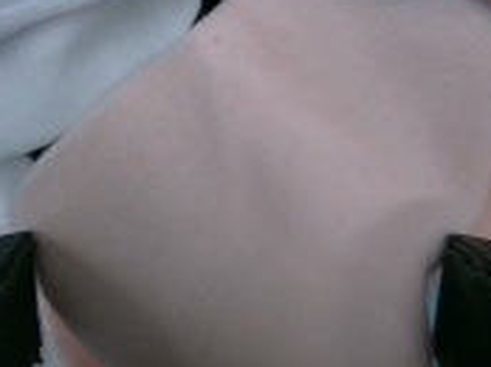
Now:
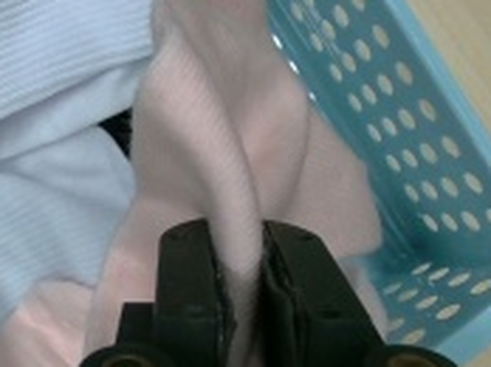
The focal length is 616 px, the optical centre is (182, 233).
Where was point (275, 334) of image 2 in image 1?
on the gripper
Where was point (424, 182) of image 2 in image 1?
out of view
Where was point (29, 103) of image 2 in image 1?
out of view
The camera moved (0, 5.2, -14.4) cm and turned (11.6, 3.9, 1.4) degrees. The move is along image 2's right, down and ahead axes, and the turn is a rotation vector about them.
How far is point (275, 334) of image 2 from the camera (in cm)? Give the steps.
Same point in image 1: it moves with the camera, so can't triangulate
Depth ≈ 8.7 cm
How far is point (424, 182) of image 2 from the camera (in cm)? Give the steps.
Same point in image 1: out of view, so can't triangulate
Depth ≈ 24.0 cm
